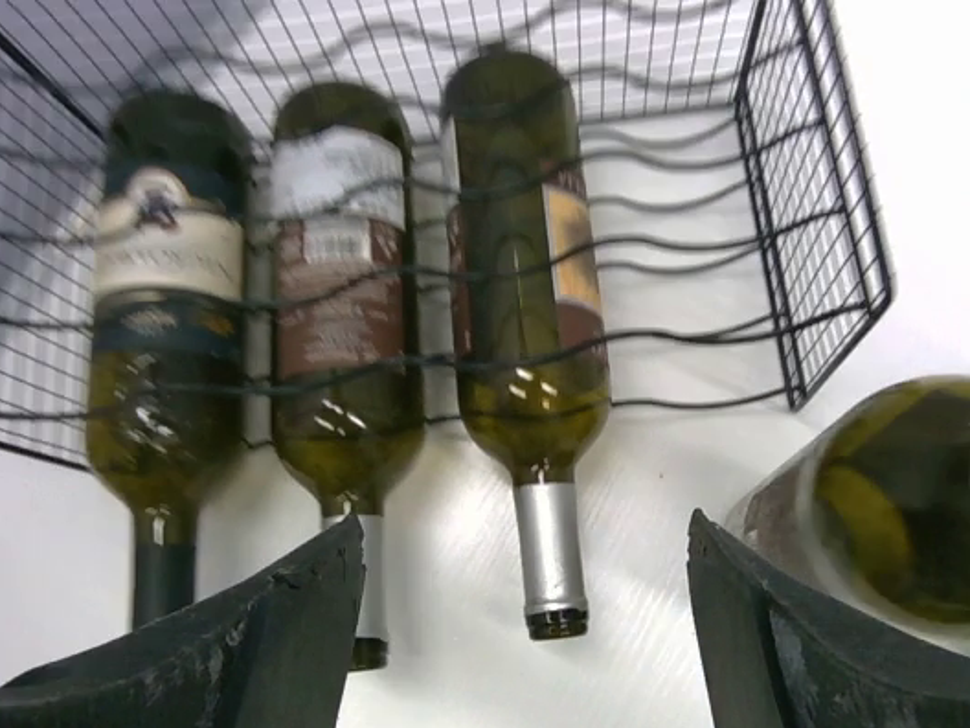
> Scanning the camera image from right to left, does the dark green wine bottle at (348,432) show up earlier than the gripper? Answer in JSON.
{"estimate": "no"}
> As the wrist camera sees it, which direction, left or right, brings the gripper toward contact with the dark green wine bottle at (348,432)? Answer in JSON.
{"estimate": "left"}
